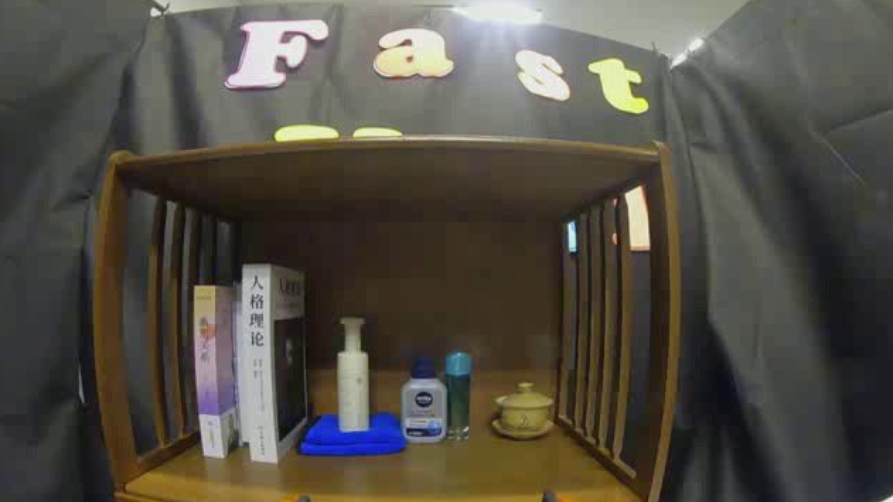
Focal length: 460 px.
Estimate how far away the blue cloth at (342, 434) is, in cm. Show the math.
Real size ≈ 12.6 cm
Opposite edges: (304, 436), (402, 433)
Size in the image = √((402 − 304)² + (436 − 433)²) = 98 px
Depth = focal length × real size / size in the image = 460 × 12.6 / 98 = 59.1 cm
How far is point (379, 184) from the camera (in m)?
0.511
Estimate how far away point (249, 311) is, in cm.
51.2
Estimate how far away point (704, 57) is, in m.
1.015
